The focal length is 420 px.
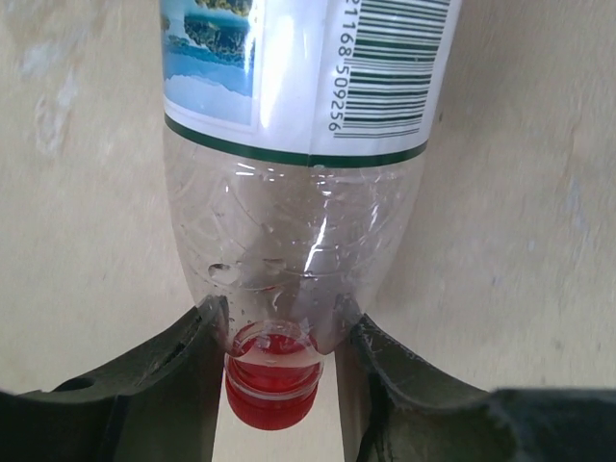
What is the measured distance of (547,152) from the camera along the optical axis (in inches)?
5.44

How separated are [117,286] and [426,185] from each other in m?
0.13

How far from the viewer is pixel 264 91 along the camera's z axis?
0.229ft

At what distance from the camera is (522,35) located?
12.9cm

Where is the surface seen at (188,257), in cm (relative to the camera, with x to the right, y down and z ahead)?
(-2.9, 0.6, 9.9)

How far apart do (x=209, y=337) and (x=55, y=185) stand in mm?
103

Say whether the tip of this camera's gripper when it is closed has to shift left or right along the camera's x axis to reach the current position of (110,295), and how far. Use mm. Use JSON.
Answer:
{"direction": "left", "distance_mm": 73}

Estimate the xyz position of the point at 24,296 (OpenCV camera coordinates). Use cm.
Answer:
(-12.3, 2.9, 17.6)

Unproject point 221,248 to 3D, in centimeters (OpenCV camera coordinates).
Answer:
(-1.9, 0.4, 8.9)

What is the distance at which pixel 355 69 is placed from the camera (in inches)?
2.69

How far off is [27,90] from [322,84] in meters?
0.14

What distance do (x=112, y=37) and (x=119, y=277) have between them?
9.1cm

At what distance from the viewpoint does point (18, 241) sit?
0.554 feet

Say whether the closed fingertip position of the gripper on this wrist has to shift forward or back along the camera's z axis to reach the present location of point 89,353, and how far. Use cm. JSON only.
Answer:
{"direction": "forward", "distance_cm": 3.2}

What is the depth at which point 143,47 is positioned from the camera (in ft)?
0.47

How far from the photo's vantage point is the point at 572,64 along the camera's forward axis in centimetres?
13.0

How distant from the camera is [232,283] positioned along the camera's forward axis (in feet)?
0.31

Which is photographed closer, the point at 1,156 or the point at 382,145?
the point at 382,145

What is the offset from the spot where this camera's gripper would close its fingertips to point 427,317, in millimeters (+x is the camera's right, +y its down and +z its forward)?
(55, 7, 11)

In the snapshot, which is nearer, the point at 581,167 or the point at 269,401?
the point at 269,401

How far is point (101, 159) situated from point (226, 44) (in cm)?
10.9

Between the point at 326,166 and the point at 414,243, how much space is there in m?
0.08

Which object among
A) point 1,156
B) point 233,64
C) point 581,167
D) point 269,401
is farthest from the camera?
point 1,156

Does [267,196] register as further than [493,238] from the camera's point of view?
No

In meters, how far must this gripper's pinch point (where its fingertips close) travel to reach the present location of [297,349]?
0.04

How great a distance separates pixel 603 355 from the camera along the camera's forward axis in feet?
0.51

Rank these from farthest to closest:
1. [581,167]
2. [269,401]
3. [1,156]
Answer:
[1,156] > [581,167] > [269,401]
